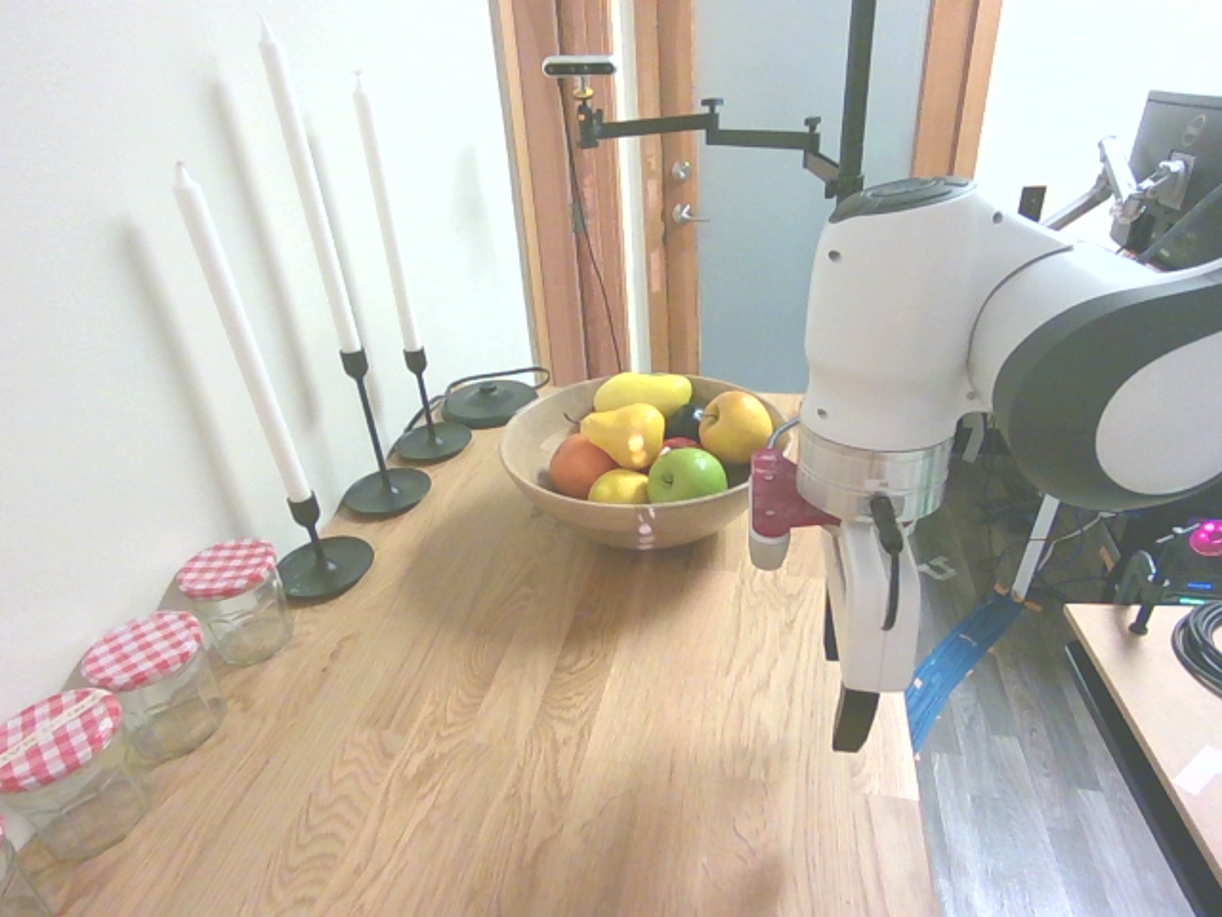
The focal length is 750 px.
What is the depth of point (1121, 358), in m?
0.29
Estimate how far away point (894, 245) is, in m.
0.36
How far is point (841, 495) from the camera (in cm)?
42.7
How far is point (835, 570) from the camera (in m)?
0.47
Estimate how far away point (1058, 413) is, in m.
0.31
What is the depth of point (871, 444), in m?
0.41
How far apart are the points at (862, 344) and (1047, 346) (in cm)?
8.8
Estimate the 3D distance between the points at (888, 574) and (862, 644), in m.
0.05
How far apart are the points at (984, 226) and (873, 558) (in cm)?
17.4
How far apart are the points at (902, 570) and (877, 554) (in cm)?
1.5
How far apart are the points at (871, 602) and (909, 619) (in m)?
0.02
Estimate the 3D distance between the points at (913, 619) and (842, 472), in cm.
8.6
